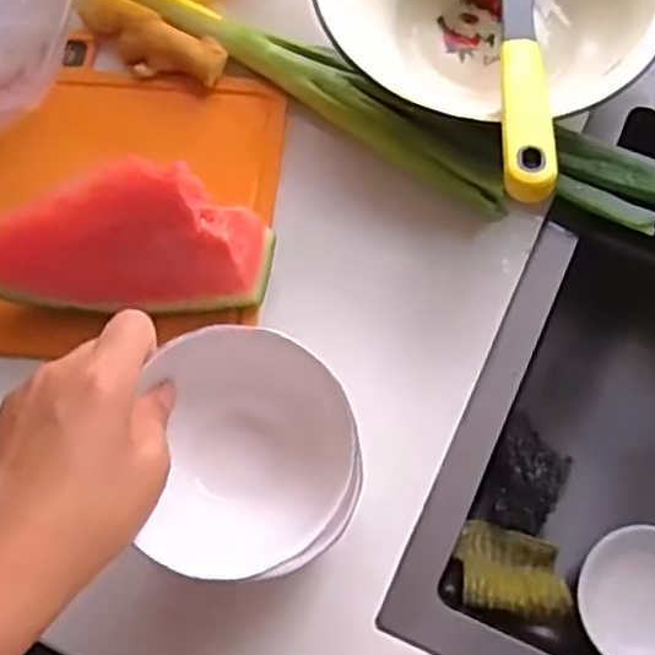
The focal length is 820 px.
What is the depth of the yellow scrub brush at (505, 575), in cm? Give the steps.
Edges: (461, 594), (571, 594)
Actual size parallel to the image plane ≈ 8.8 cm
Apparent size = 571 - 461 = 110 px
Depth = focal length * actual size / apparent size = 820 * 8.8 / 110 = 65.6 cm
